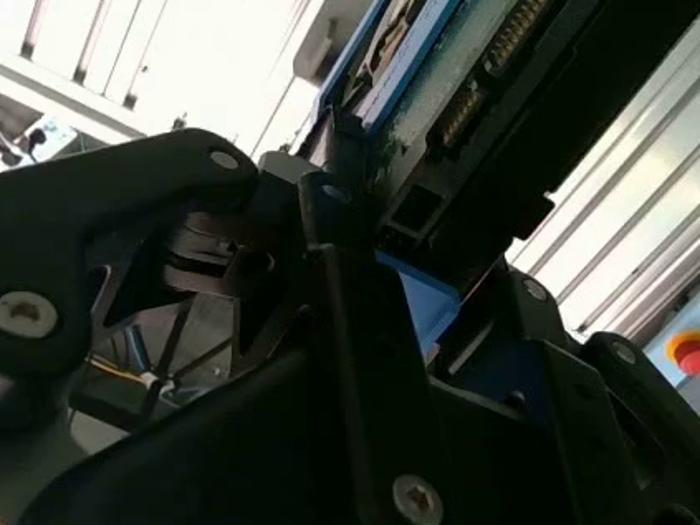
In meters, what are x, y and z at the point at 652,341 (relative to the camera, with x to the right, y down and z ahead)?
(0.265, 0.069, 0.576)

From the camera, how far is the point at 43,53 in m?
0.473

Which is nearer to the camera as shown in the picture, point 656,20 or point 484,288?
point 656,20

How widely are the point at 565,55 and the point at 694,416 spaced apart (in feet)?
0.207

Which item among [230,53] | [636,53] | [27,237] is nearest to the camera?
[27,237]

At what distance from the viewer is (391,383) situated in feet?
0.259

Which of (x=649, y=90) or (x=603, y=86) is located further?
(x=649, y=90)

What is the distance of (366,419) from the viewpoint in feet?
0.236

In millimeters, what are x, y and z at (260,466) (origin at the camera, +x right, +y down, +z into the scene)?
(-9, 21, 70)

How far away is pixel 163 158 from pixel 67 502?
58mm

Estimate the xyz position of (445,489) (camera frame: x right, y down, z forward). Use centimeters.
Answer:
(1.0, 2.3, 6.9)

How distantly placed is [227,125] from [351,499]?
0.467 metres

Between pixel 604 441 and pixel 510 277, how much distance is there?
44 mm

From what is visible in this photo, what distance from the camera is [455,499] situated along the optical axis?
0.069 metres

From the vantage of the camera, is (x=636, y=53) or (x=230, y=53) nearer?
(x=636, y=53)

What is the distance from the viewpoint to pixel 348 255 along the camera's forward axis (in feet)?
0.319

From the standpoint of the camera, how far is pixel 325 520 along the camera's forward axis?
68mm

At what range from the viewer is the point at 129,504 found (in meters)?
0.060

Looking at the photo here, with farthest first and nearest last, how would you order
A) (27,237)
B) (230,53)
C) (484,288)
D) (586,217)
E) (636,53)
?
1. (586,217)
2. (230,53)
3. (484,288)
4. (636,53)
5. (27,237)

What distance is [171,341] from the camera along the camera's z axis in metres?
1.459

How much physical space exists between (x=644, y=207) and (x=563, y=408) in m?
0.496

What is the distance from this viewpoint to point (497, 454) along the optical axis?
0.085 metres
